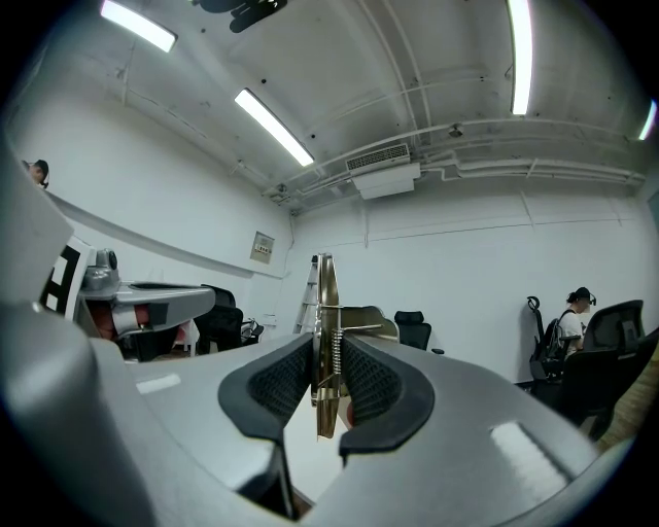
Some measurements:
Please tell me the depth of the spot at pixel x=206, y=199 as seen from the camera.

Looks like 7564 millimeters.

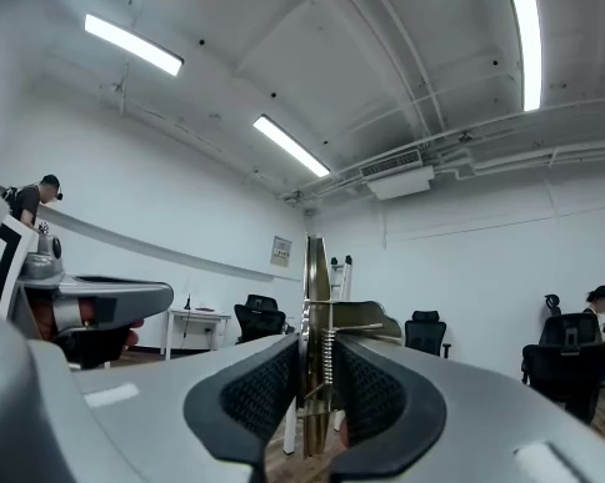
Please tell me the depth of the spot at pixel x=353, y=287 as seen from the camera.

Looks like 11851 millimeters.

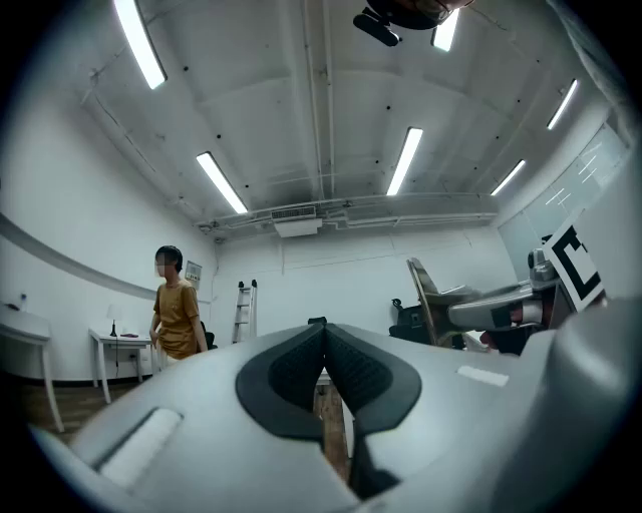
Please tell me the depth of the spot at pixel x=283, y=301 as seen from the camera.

Looks like 11290 millimeters.

